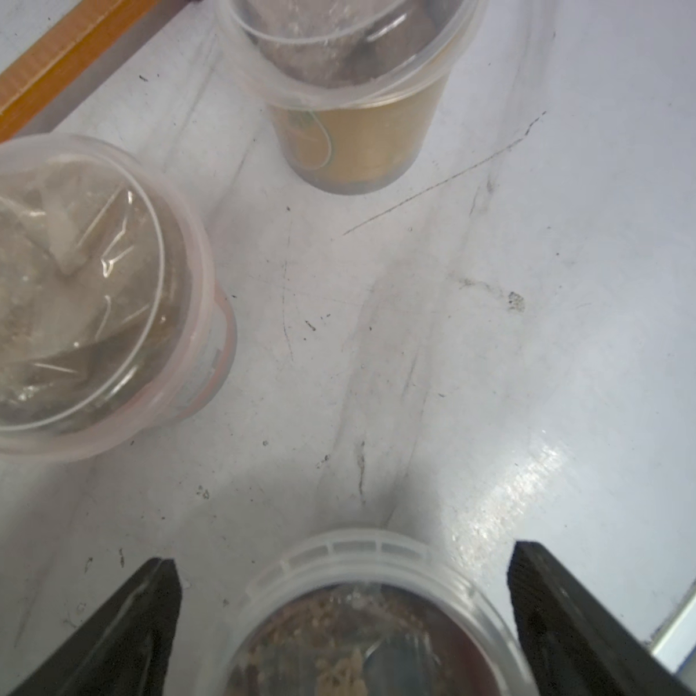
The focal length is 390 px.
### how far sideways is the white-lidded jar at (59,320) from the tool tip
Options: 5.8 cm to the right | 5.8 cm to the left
5.8 cm to the left

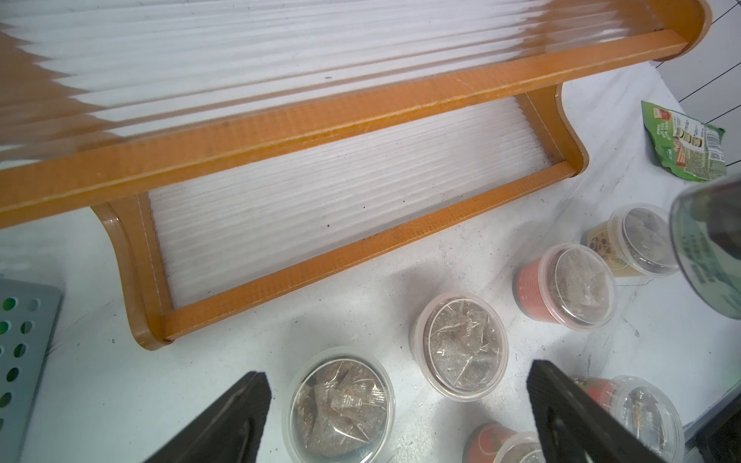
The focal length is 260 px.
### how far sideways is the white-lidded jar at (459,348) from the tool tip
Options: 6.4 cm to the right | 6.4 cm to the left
6.4 cm to the right

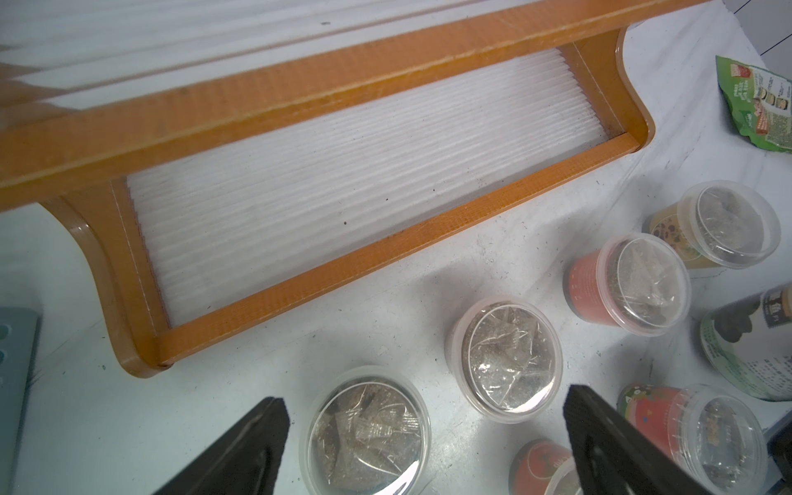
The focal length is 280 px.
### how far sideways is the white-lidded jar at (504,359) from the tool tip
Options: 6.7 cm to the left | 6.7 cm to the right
6.7 cm to the right

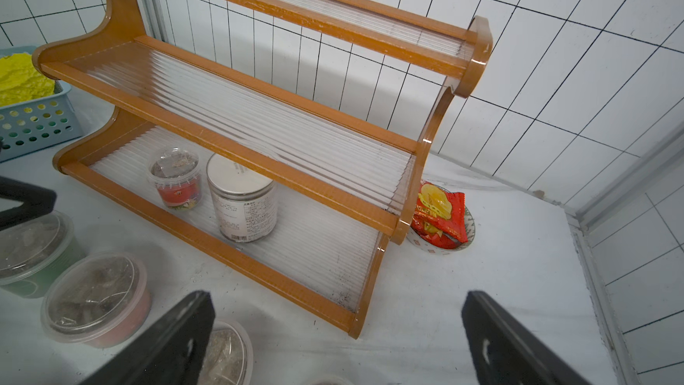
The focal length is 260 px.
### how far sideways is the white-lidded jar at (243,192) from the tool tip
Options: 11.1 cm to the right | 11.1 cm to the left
11.1 cm to the left

